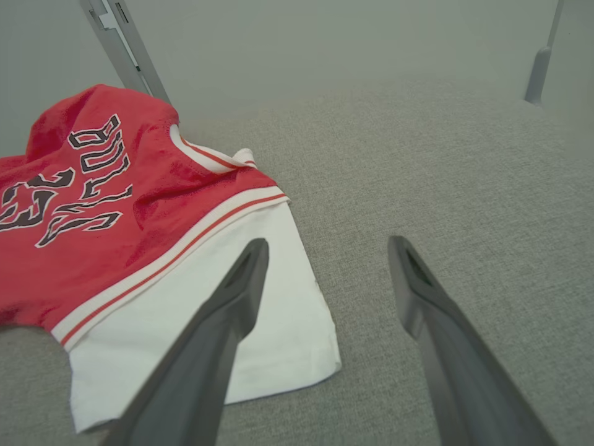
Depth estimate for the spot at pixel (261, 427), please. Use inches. ~5.4 inches.
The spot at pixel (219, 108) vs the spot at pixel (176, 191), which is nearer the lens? The spot at pixel (176, 191).
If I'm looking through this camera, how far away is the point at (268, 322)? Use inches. ~6.6 inches.
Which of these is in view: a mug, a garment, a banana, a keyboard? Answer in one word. Garment
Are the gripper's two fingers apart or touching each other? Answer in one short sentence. The gripper's two fingers are apart.
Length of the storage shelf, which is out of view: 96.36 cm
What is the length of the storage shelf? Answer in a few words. 96.36 cm
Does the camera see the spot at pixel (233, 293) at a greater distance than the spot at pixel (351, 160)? No.
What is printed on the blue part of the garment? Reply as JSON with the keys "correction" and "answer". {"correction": "The printed part of the garment is red, not blue.", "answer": "Dark lettering with a pale outline"}
